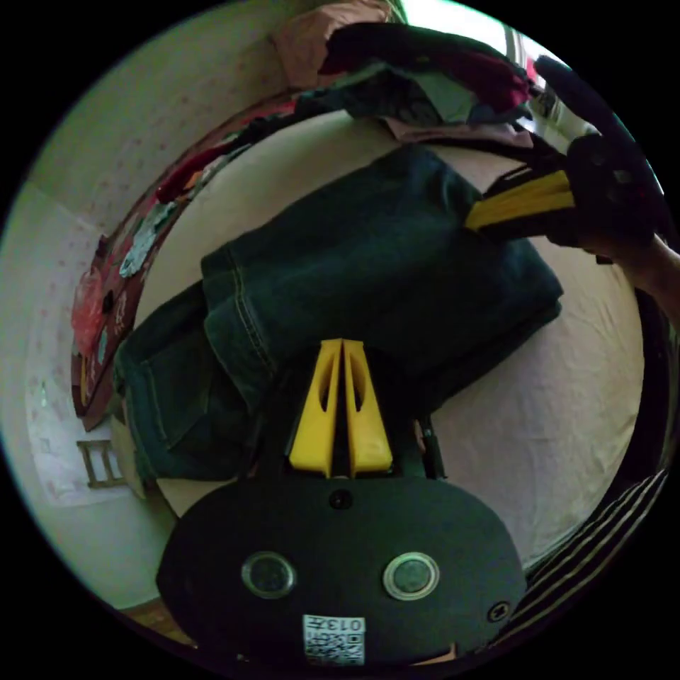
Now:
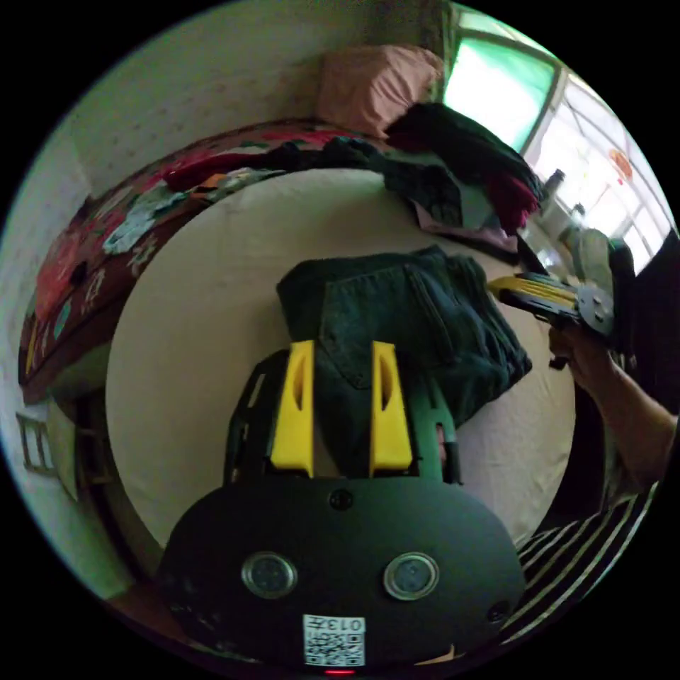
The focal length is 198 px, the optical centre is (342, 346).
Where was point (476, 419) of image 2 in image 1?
[510, 372]
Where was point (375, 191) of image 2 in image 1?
[344, 126]
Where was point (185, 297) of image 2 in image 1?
[175, 290]
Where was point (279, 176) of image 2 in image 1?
[246, 151]
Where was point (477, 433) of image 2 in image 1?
[513, 394]
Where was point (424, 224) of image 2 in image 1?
[400, 135]
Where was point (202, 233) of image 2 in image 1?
[185, 230]
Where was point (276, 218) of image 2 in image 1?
[243, 189]
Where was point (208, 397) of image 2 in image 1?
hidden
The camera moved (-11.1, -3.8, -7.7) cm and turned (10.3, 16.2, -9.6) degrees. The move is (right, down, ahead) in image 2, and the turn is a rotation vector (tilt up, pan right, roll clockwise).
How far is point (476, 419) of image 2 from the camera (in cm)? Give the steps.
In image 1: (510, 372)
Lens distortion: too large to triangulate
Estimated depth: about 29.5 cm
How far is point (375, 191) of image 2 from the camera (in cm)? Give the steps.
In image 1: (344, 126)
Lens distortion: too large to triangulate
Estimated depth: about 50.3 cm
